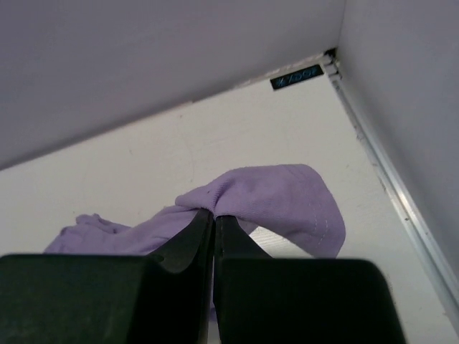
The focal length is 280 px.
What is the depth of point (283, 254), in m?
0.470
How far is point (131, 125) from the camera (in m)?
0.644
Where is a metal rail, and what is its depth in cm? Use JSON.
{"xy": [390, 186], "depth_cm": 48.0}
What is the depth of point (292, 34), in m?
0.551
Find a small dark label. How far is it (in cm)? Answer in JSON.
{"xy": [295, 76], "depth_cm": 59.7}
